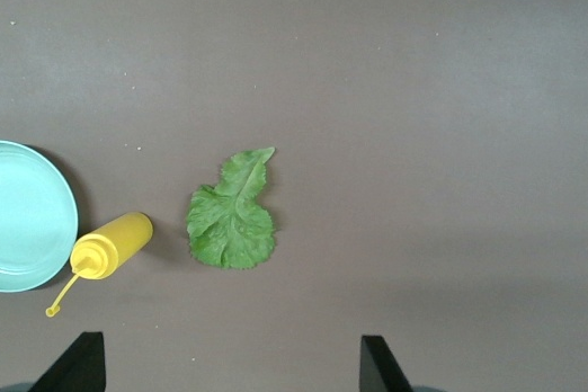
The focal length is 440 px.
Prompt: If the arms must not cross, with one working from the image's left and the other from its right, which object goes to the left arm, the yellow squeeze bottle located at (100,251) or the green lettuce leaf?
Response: the yellow squeeze bottle

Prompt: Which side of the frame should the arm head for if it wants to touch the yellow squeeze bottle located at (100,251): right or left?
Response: left

